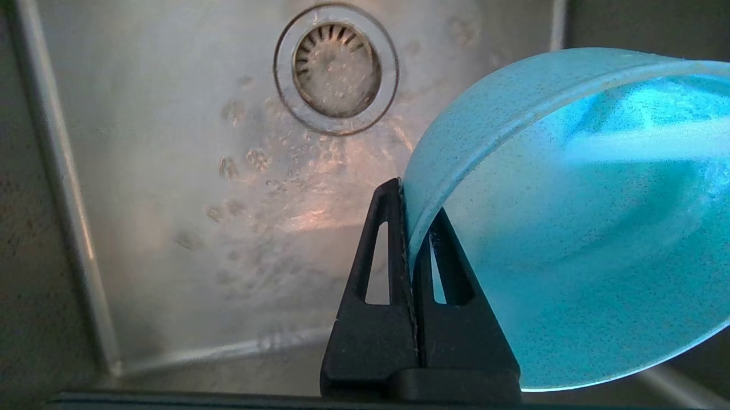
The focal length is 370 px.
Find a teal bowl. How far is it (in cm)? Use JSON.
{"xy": [568, 163], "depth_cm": 14.7}
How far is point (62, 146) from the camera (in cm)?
29.4
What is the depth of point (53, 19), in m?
0.28
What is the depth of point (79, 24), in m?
0.28
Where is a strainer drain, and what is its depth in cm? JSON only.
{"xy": [335, 61], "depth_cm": 34.2}
